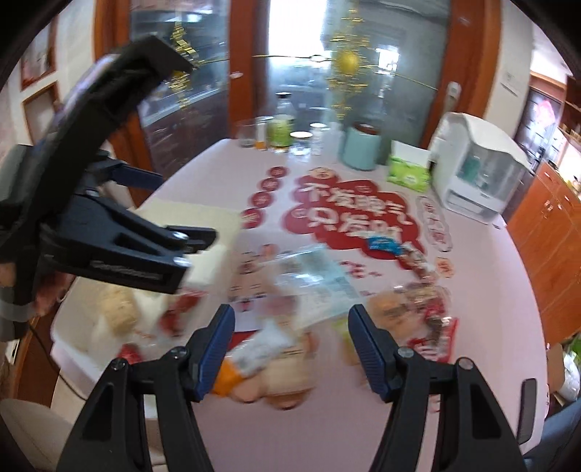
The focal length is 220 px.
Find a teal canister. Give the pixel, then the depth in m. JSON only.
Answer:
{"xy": [360, 149], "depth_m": 0.578}

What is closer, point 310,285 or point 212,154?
point 310,285

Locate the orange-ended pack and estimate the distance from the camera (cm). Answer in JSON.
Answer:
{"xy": [251, 359], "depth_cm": 25.1}

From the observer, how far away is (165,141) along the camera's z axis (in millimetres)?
1039

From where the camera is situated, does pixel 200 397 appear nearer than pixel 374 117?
Yes

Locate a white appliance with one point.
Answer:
(476, 167)

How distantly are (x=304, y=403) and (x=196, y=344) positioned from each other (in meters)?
0.23

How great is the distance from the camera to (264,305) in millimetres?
333

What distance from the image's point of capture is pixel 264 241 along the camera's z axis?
1.366ft

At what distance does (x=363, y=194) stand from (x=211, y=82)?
1.85 m

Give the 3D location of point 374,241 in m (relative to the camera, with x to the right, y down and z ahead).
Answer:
(0.162, -0.015, 0.412)

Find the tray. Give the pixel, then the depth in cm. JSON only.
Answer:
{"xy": [203, 269], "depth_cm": 32.0}

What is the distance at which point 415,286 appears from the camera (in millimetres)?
340

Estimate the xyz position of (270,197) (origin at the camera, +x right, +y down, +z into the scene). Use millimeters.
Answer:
(-49, -123, 507)

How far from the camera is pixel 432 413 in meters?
0.21

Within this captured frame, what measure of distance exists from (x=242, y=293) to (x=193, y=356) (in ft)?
0.90

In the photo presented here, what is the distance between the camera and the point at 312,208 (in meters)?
0.49

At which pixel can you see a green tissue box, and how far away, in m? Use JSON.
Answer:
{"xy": [409, 171], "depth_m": 0.555}

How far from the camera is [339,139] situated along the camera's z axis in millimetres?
587

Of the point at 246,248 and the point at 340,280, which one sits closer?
the point at 340,280

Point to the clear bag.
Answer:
(316, 280)

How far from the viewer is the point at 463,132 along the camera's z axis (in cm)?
38.8

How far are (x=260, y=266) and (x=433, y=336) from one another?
31.7cm
